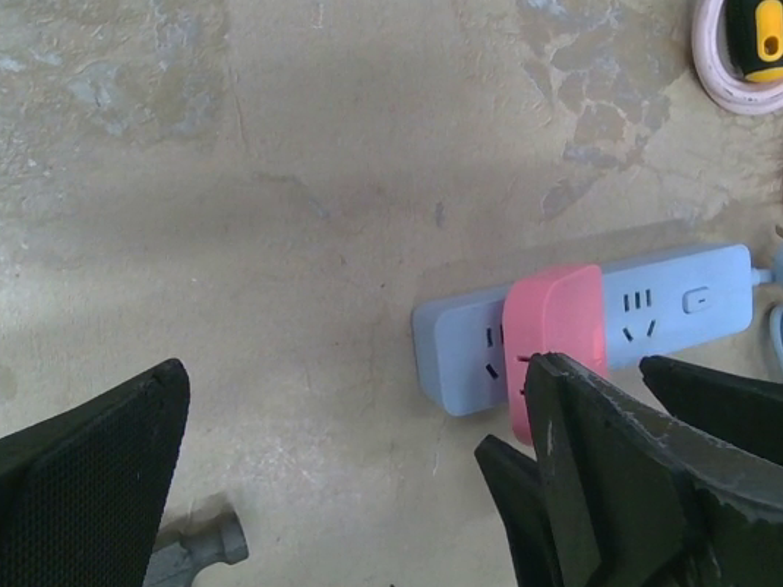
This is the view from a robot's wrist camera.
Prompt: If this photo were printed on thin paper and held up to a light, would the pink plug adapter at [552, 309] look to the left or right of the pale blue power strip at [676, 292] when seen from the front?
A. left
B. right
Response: A

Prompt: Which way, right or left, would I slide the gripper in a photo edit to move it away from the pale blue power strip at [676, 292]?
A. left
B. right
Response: A

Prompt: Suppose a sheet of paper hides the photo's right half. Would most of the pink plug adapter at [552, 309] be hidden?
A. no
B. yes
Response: B

